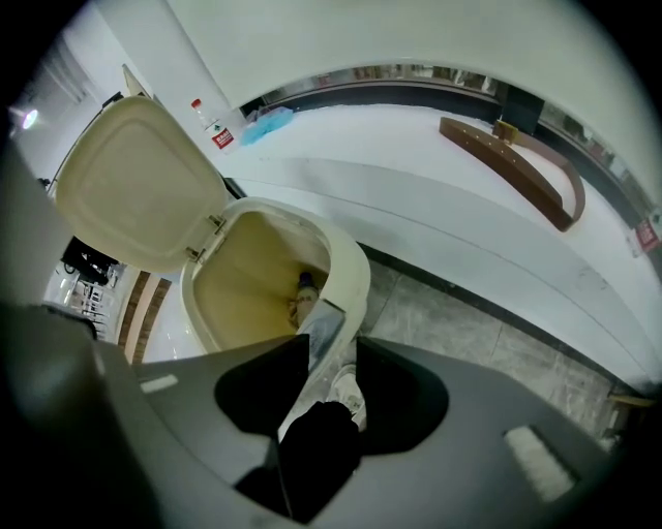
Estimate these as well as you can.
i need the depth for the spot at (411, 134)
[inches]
8.3in.
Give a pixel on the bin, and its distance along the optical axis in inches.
(352, 262), 5.5in
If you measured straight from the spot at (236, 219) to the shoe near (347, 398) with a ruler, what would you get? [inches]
19.5in.
